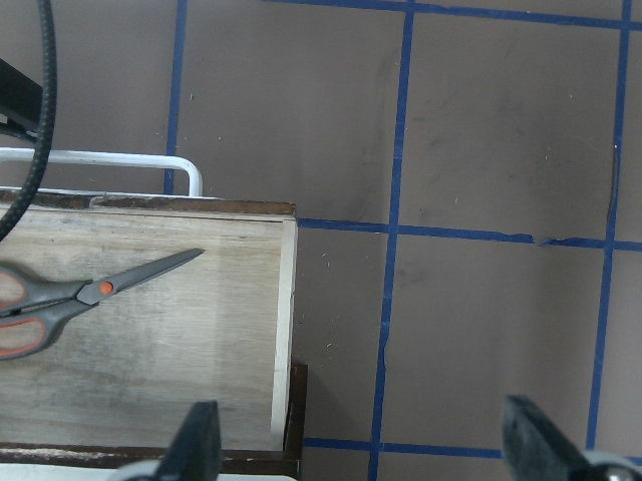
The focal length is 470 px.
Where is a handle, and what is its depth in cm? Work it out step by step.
Pixel: (50, 320)
Edge pixels: (40, 309), (50, 345)
Span in pixels = √((50 − 40)² + (345 − 309)²) = 37 px
True span ≈ 3.0 cm
Distance from the camera = focal length × true span / span in pixels = 470 × 3.0 / 37 = 38.1 cm
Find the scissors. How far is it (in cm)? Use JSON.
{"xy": [63, 301], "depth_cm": 37.2}
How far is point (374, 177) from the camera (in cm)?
49.9
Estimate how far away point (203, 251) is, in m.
0.384
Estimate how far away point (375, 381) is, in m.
0.503
